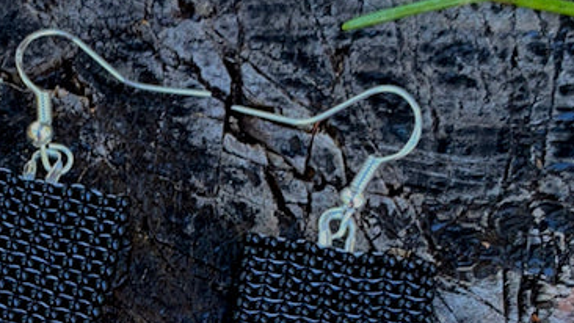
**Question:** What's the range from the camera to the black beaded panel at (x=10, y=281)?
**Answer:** The black beaded panel at (x=10, y=281) appears at a camera distance of 0.164 meters.

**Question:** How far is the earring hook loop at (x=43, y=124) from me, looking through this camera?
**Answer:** The estimated depth of the earring hook loop at (x=43, y=124) from the camera is 0.163 meters.

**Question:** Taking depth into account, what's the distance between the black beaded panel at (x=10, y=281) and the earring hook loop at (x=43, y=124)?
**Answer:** The direct distance between the black beaded panel at (x=10, y=281) and the earring hook loop at (x=43, y=124) works out to 0.017 meters.

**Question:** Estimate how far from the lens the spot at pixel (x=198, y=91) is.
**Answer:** The camera is separated from the spot at pixel (x=198, y=91) by 0.163 meters.

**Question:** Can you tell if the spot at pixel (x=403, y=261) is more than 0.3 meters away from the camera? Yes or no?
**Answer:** no

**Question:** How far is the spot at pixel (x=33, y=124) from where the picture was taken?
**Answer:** The depth of the spot at pixel (x=33, y=124) is 0.164 meters.

